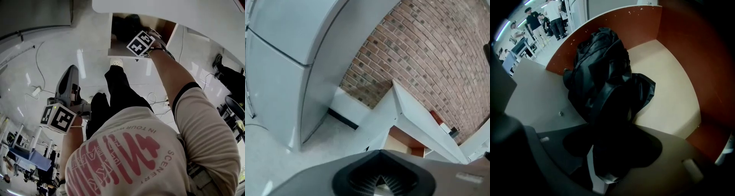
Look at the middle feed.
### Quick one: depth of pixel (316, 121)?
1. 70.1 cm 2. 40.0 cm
1

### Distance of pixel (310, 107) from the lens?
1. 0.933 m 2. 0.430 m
2

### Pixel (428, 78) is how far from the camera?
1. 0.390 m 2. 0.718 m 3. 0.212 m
2

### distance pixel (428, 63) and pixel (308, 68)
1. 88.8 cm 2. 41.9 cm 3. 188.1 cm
1

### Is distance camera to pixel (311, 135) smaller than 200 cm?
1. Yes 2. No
1

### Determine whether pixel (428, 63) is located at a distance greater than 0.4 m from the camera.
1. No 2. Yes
2

